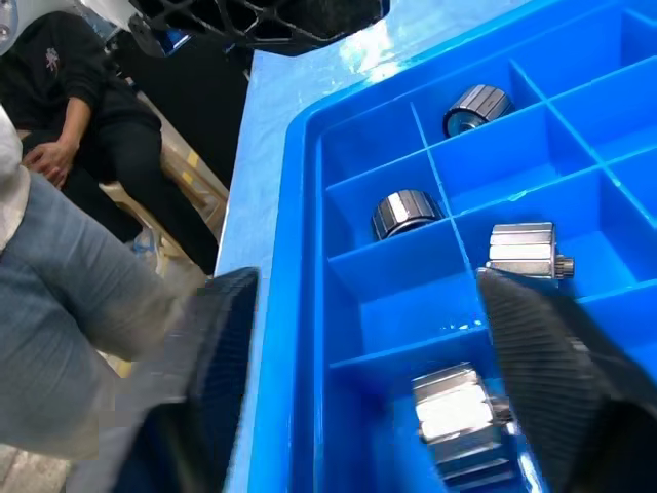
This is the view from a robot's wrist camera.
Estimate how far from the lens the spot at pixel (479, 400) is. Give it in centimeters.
Looks like 13 centimeters.

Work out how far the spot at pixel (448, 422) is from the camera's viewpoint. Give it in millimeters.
124 millimeters from the camera.

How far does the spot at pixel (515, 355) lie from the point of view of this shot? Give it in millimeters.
85 millimeters or so.

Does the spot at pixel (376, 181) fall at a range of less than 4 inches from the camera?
No.

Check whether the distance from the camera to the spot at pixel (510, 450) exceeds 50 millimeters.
Yes.

